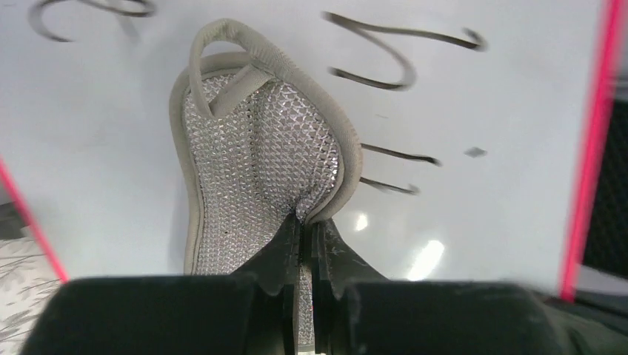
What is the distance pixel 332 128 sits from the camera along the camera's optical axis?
128mm

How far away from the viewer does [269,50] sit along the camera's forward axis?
12.7cm

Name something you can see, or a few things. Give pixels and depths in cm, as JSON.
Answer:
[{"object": "whiteboard", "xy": [489, 103], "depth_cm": 13.4}]

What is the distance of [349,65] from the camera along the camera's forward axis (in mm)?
135

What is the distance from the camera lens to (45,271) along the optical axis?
220mm

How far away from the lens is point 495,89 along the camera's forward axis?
132 millimetres

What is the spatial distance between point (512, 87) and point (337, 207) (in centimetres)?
8.8

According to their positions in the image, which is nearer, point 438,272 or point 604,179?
point 438,272

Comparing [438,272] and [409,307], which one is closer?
[409,307]

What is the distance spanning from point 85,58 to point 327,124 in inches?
4.62

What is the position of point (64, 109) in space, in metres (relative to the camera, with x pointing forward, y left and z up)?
(0.156, 0.124, 0.035)

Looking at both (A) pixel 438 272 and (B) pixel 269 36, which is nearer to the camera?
(B) pixel 269 36

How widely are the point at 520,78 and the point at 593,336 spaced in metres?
0.130

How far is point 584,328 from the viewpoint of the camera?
0.153 metres

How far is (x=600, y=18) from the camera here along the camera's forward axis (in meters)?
0.116

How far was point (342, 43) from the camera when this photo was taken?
0.132 metres

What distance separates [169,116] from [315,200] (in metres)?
0.079

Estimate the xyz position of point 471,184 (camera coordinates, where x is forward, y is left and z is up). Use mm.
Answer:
(148, -73, -2)
